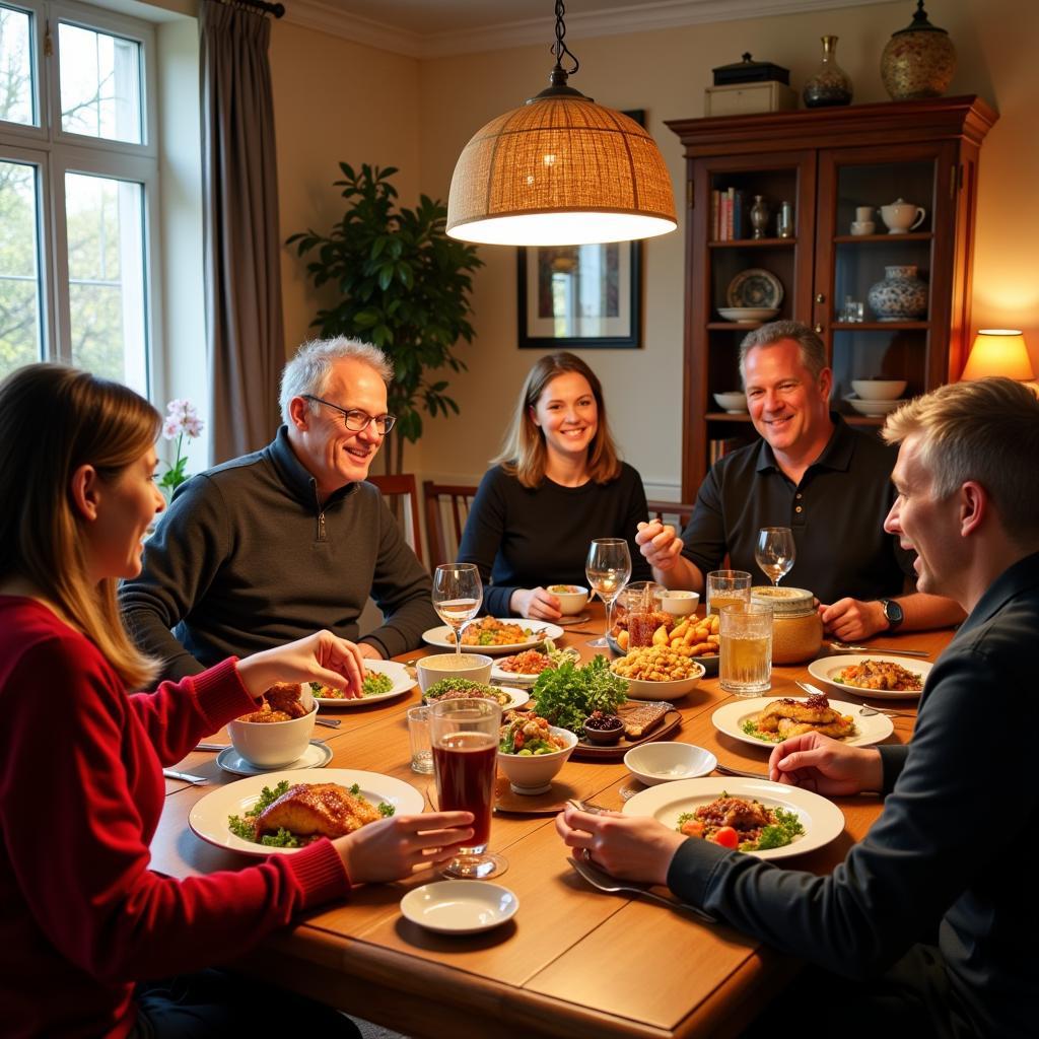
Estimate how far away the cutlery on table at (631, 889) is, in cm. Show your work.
Endpoints: (568, 860), (717, 923)
Physical span ≈ 18.6 cm
Apparent span = sqrt((717 - 568)^2 + (923 - 860)^2) = 162 px
Focal length ≈ 1170 px
Depth = focal length * physical span / apparent span = 1170 * 18.6 / 162 = 134.3 cm
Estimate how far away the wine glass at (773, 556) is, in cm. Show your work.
Endpoints: (775, 527), (775, 586)
Physical span ≈ 12.2 cm
Apparent span = 586 - 527 = 59 px
Depth = focal length * physical span / apparent span = 1170 * 12.2 / 59 = 241.9 cm
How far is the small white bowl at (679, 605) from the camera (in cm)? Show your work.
Endpoints: (660, 603), (699, 603)
Physical span ≈ 8.7 cm
Apparent span = 699 - 660 = 39 px
Depth = focal length * physical span / apparent span = 1170 * 8.7 / 39 = 261.0 cm
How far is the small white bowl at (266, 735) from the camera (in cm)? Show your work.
Endpoints: (236, 754), (315, 701)
Physical span ≈ 13.8 cm
Apparent span = sqrt((315 - 236)^2 + (754 - 701)^2) = 95 px
Depth = focal length * physical span / apparent span = 1170 * 13.8 / 95 = 170.0 cm
